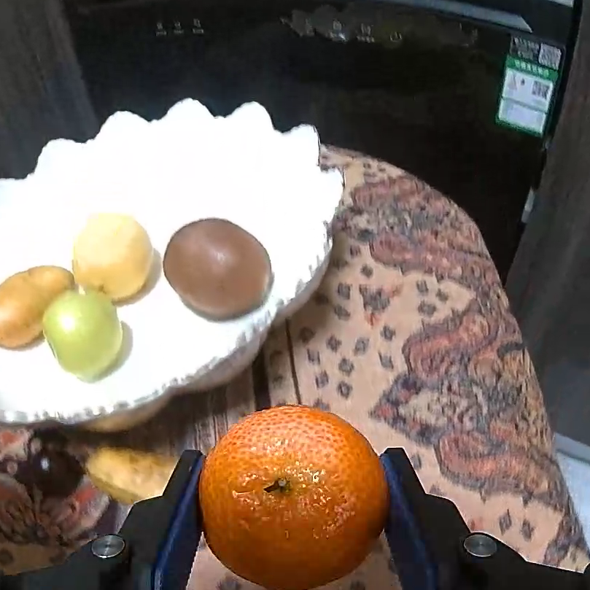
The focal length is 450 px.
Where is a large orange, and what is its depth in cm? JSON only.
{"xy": [295, 496], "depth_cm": 8.9}
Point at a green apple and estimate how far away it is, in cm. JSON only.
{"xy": [80, 324], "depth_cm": 22.5}
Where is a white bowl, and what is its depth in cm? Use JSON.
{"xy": [185, 167], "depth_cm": 33.3}
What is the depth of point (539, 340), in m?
0.500
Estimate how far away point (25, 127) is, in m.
0.508
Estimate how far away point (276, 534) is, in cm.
8.7
